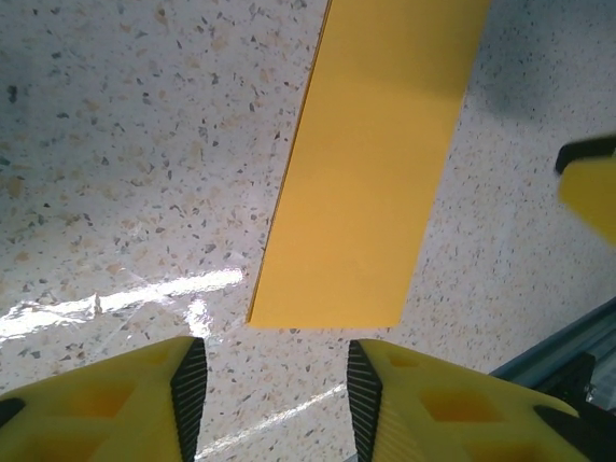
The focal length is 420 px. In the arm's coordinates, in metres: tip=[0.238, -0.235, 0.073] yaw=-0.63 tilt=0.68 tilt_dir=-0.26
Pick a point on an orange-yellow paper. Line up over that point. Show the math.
Orange-yellow paper: pixel (404, 25)
Spot straight below the gripper: (165, 267)
Gap right in the image ≈ 0.115 m
Gap up in the image ≈ 0.087 m
Image right, in the arm's axes = (cos(yaw), sin(yaw)) = (cos(-0.63), sin(-0.63)) = (0.808, -0.589)
Image up, in the arm's axes = (-sin(yaw), cos(yaw)) = (0.589, 0.808)
Move = gap right * image right + gap up * image up = 0.115 * (0.808, -0.589) + 0.087 * (0.589, 0.808) = (0.144, 0.003) m
Goal = tip + move = (0.238, -0.235) + (0.144, 0.003) = (0.382, -0.232) m
Distance to move = sqrt(0.144^2 + 0.003^2) = 0.144 m
Already lined up (within 0.02 m)? 0.144 >= 0.02, so no
